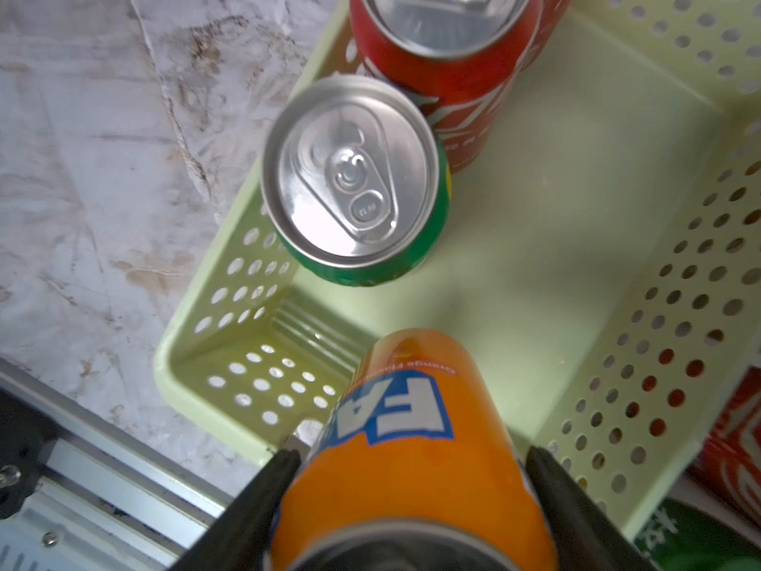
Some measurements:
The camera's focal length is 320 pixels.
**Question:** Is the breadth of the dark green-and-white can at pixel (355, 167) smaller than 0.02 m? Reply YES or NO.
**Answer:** NO

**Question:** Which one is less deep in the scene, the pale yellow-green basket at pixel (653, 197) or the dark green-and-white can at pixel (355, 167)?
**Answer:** the dark green-and-white can

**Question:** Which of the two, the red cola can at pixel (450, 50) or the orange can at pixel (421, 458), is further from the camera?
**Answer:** the red cola can

